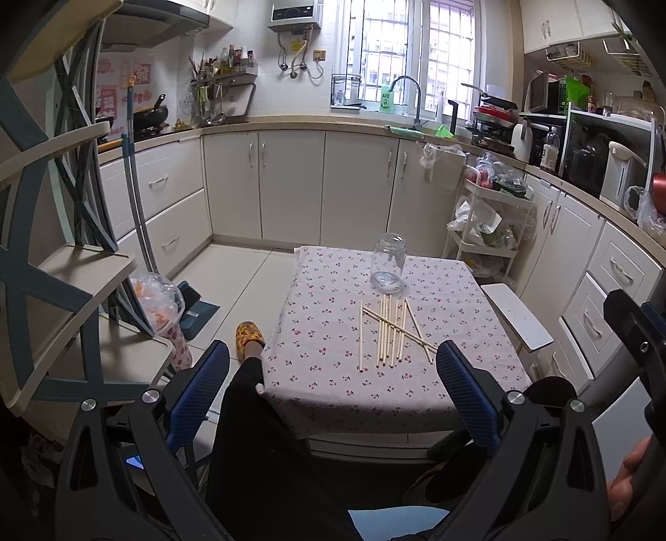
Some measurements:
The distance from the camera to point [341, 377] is 0.422 meters.
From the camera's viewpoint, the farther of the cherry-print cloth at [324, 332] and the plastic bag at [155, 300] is the plastic bag.
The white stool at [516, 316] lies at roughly 0.819 meters from the camera.
